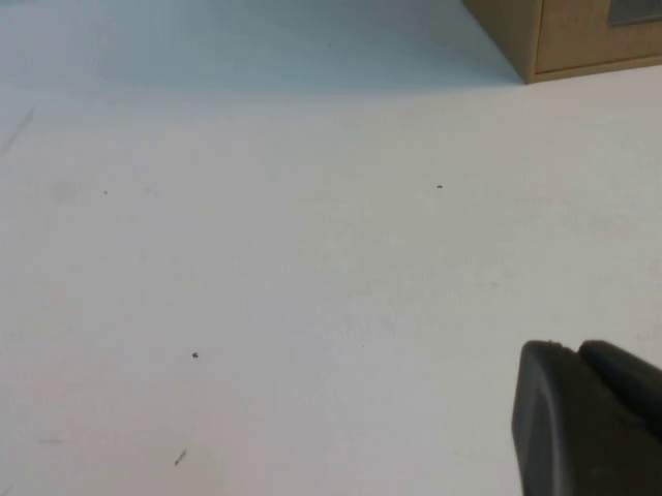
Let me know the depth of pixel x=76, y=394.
255 mm

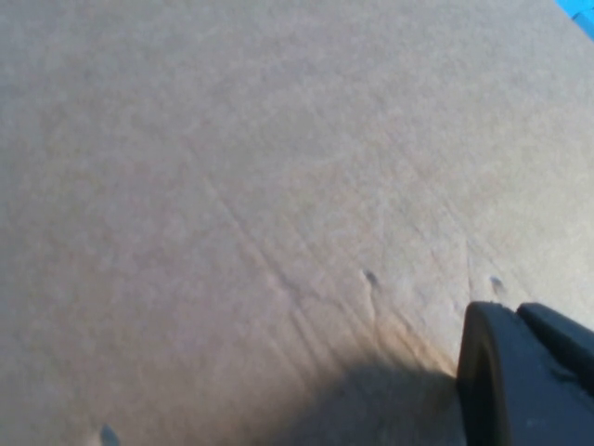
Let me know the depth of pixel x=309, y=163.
145 mm

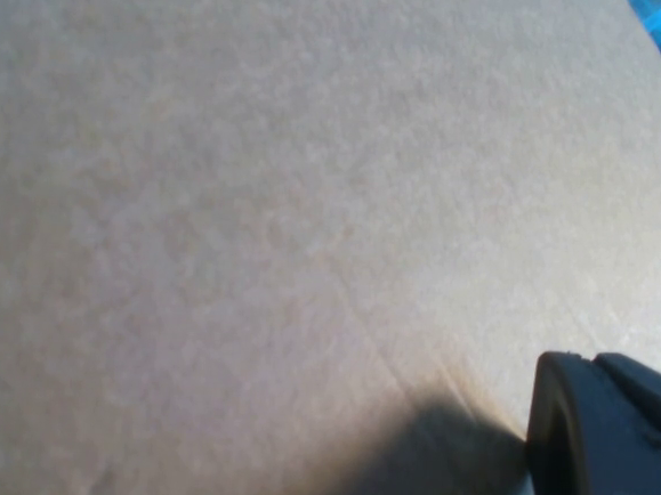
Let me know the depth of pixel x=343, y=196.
118 mm

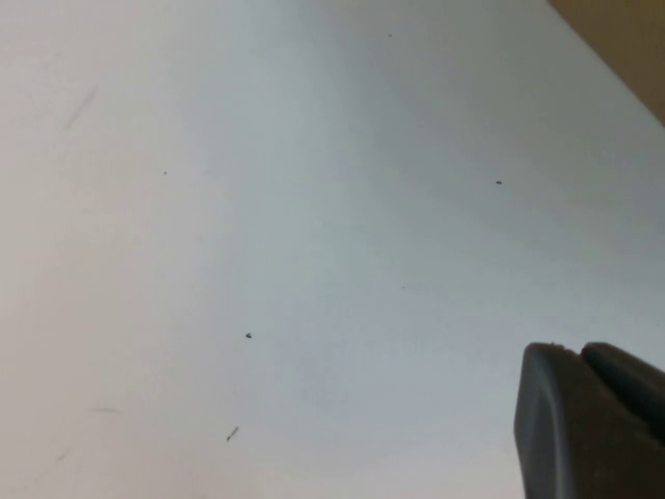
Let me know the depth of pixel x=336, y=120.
377 mm

